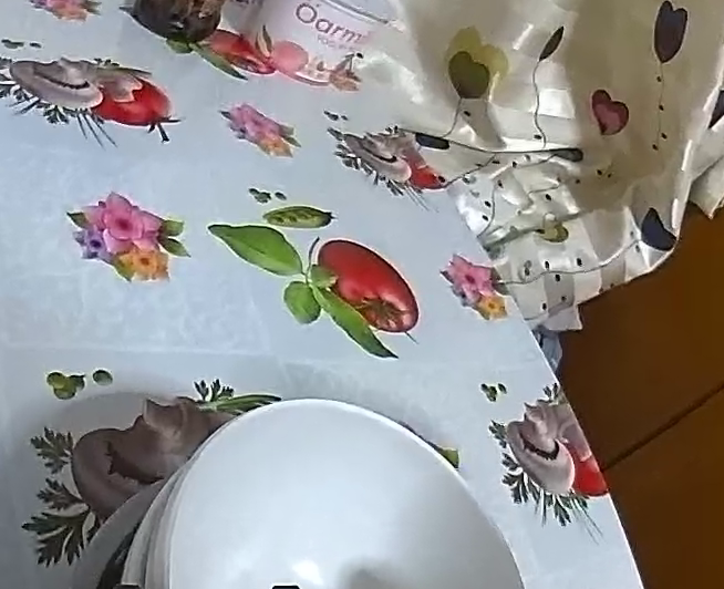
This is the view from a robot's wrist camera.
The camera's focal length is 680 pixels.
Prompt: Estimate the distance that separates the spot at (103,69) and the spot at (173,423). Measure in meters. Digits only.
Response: 0.260

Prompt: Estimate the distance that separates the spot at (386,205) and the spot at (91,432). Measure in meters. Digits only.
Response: 0.296

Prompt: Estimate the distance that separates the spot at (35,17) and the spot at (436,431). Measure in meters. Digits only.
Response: 0.367

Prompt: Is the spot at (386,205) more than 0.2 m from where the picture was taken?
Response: yes

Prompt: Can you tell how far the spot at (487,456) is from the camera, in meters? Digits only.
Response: 0.356

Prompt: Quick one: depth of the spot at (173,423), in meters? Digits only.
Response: 0.249

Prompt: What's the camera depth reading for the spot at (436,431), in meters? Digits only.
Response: 0.341

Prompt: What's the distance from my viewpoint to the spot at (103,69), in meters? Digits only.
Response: 0.396

